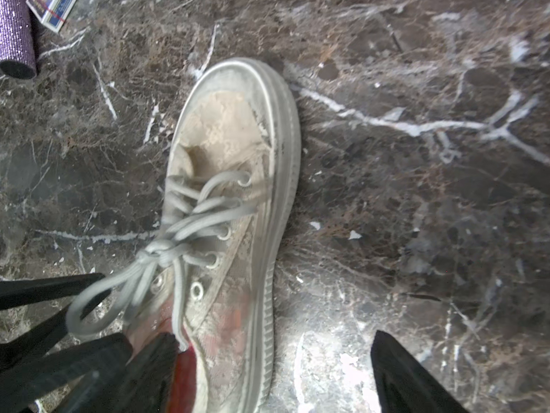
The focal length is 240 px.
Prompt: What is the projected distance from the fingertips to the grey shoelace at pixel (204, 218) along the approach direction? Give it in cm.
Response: Approx. 4.8 centimeters

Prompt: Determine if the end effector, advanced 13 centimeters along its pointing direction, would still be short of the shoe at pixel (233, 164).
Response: No

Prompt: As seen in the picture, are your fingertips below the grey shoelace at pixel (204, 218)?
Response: Yes

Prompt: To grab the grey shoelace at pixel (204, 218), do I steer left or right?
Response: Left

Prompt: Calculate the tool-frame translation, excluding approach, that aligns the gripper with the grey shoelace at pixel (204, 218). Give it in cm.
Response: Left 3.7 centimeters; up 2.4 centimeters

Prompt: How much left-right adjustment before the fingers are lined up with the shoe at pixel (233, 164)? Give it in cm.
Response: Left 2.6 centimeters

